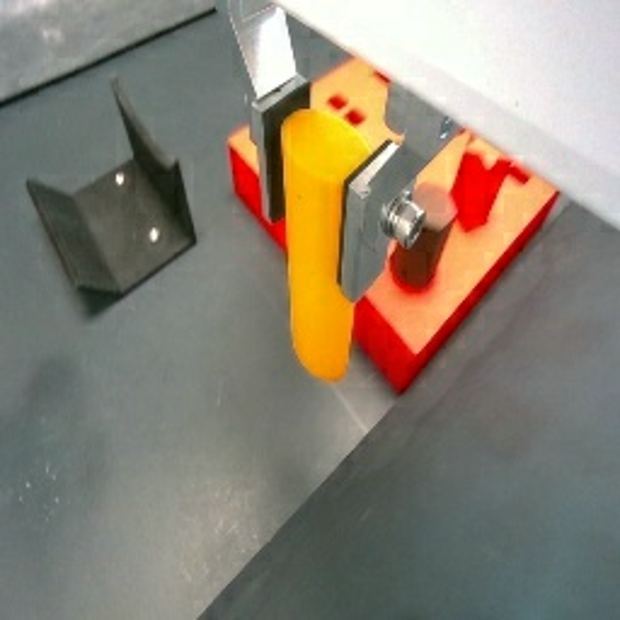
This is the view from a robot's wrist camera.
[request] How far off is the spot at column 83, row 236 from whoever took this picture? Use inches. Leave out the unit.
[reply] 13.6
[request] What's the distance between the spot at column 73, row 163 and the spot at column 461, row 56? Use inches. Leave out the unit.
[reply] 17.9
[request] Which sits further from the lens, the spot at column 236, row 209 or the spot at column 219, row 541?
[reply] spot at column 236, row 209
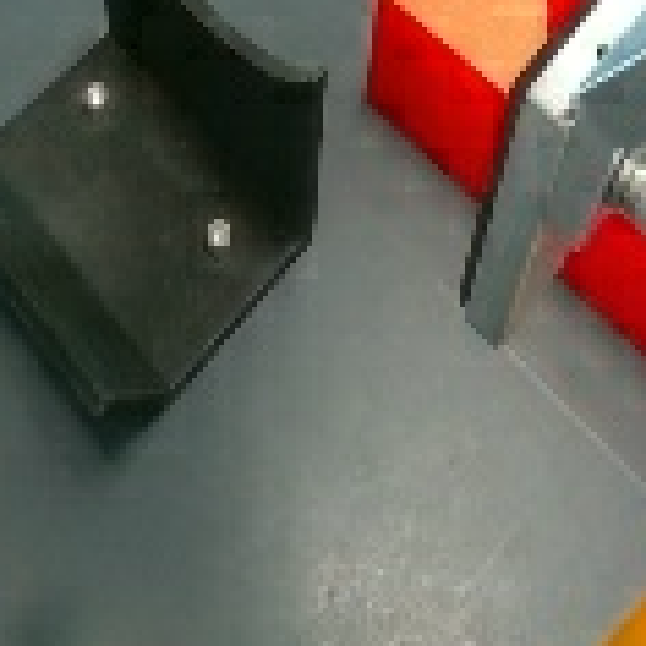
[request] How far off is the spot at column 626, row 396 from whoever took this picture? Use inches. Leave out the unit.
[reply] 12.9
[request] What's the distance between the spot at column 626, row 396 and the spot at column 177, row 479? Use inches. Leave out the unit.
[reply] 6.6
[request] Which sits further from the lens, the spot at column 128, row 84 or the spot at column 177, row 479?
[reply] spot at column 128, row 84
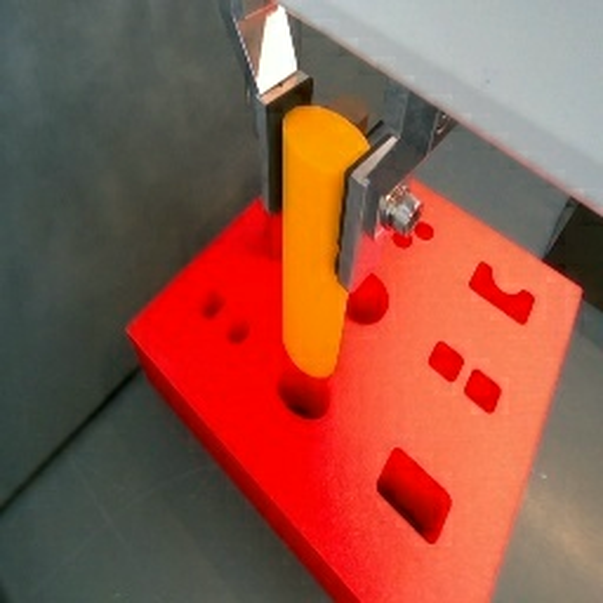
[request] How far off is the spot at column 446, row 142 from whoever took this picture? Use inches. Leave out the unit.
[reply] 17.1
[request] What's the distance between the spot at column 62, row 272 and the spot at column 144, row 158? Use inches. Leave out the unit.
[reply] 3.4
[request] Which sits further from the lens, the spot at column 411, row 578 or the spot at column 375, row 100?
[reply] spot at column 375, row 100
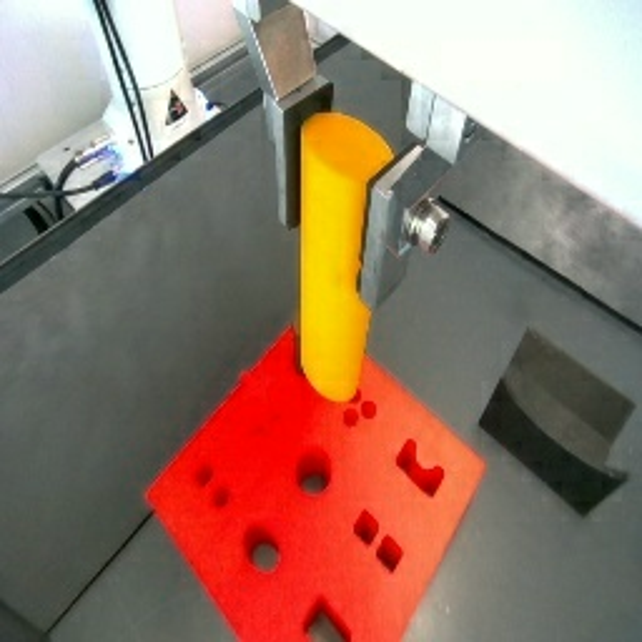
[request] How far off is the spot at column 91, row 224 from whoever took this picture? Use inches. Leave out the unit.
[reply] 14.8
[request] What's the distance between the spot at column 475, row 357 and the spot at column 164, row 66? Use inches. Leave out the unit.
[reply] 19.3
[request] Which sits further from the lens, the spot at column 475, row 357 or the spot at column 86, row 174?
[reply] spot at column 86, row 174
